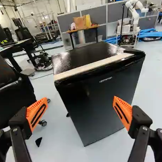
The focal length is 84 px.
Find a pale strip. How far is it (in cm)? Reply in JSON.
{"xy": [93, 67], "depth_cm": 39.8}
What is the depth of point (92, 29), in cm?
290.3
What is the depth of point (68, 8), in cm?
277.9
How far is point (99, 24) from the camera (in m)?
2.857
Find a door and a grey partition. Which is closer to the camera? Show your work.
Door: at (105, 102), depth ≈ 51.5 cm
Grey partition: at (117, 14), depth ≈ 270.3 cm
Comparison: 51.5 < 270.3
Closer: door
